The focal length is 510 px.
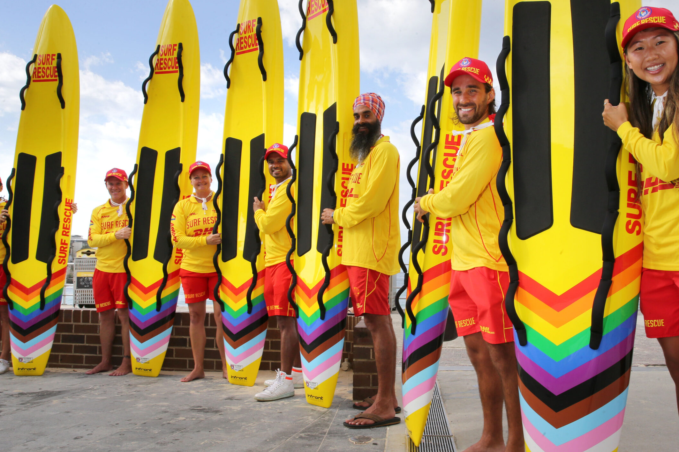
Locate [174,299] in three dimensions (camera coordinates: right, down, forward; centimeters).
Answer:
(-136, 60, 423)

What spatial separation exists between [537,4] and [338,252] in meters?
1.72

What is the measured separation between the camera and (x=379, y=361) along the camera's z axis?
280cm

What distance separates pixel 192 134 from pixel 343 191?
1.92 meters

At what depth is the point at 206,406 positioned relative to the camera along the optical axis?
3070 millimetres

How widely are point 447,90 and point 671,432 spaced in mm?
2020

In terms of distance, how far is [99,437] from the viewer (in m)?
2.44

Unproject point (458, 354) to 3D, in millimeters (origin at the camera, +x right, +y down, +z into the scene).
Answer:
(1150, 1249, 4940)

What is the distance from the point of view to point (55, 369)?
14.7 feet

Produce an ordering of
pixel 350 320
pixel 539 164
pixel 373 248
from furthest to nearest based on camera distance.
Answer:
pixel 350 320 → pixel 373 248 → pixel 539 164

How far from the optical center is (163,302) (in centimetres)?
417

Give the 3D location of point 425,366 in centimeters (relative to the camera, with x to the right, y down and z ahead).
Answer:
(43, 70, 256)

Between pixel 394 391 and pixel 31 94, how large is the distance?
413cm

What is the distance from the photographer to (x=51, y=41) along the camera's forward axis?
185 inches

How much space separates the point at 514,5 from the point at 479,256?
3.42 feet

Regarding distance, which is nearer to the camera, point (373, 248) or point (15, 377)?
point (373, 248)

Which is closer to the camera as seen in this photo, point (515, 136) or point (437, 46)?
point (515, 136)

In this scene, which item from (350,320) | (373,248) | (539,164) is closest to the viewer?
(539,164)

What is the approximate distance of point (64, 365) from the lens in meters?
4.58

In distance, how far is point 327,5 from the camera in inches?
136

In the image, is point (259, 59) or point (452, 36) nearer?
point (452, 36)

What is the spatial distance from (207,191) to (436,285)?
2326 mm

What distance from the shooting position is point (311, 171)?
3.40m
